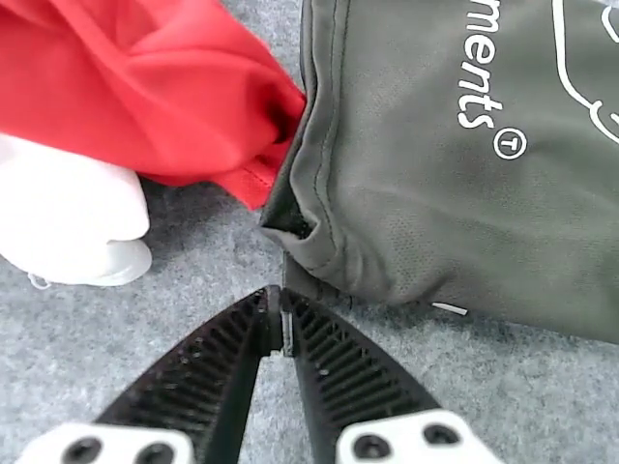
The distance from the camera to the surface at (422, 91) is 165 mm.
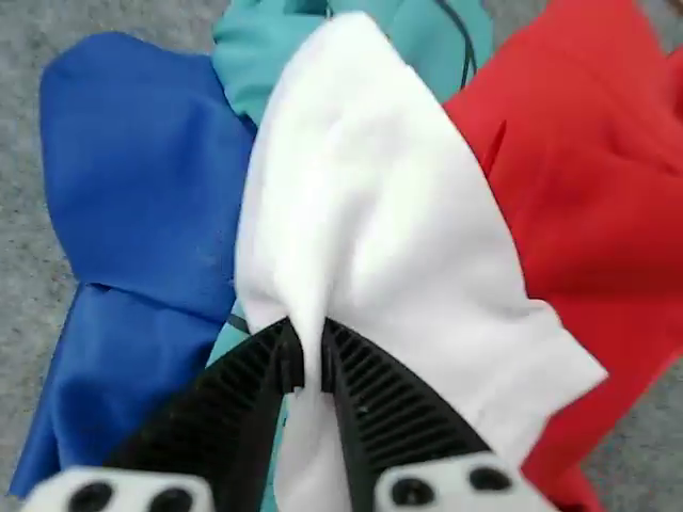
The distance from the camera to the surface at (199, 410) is 94 mm.
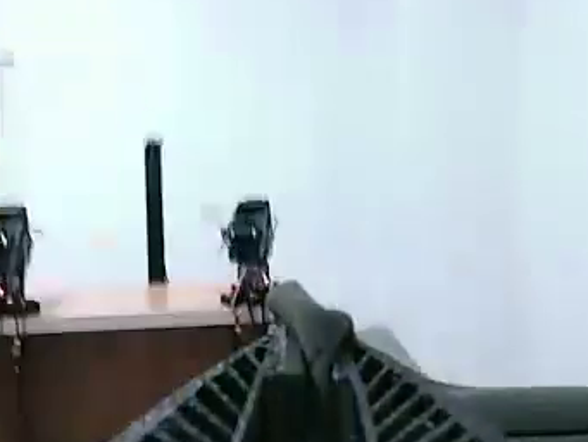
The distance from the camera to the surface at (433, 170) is 2362 mm.
